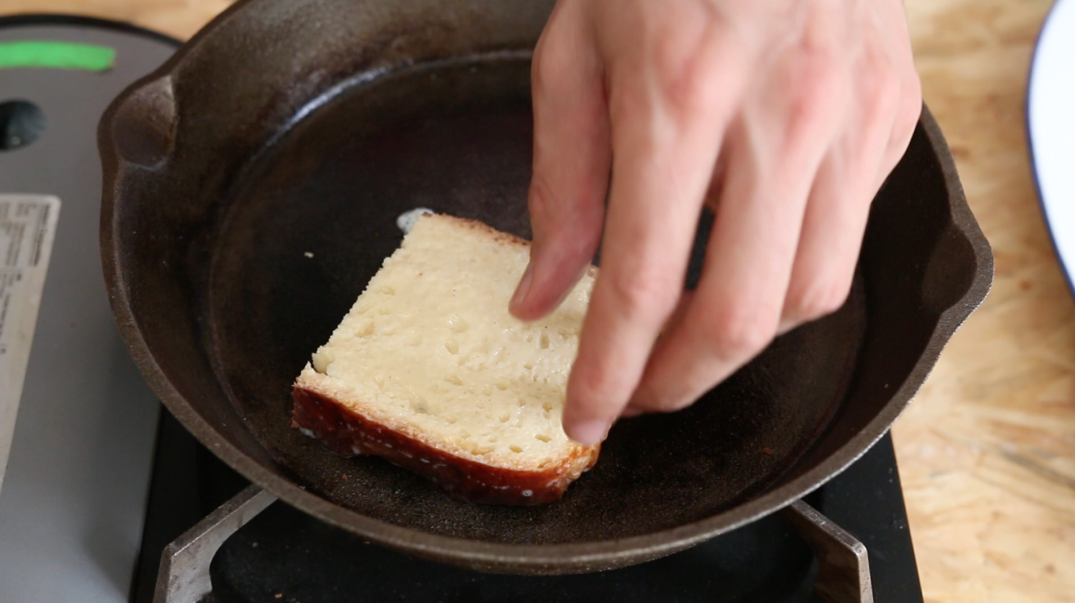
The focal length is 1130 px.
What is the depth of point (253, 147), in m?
0.393
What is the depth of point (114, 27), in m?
0.440
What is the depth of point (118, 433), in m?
0.337
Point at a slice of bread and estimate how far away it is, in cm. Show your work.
Pixel: (451, 371)
Endpoints: (366, 289), (570, 482)
Span in the image = √((570 - 366)² + (482 - 289)²) = 281 px
Physical span ≈ 8.0 cm
Depth = focal length × physical span / span in the image = 1130 × 8.0 / 281 = 32.2 cm
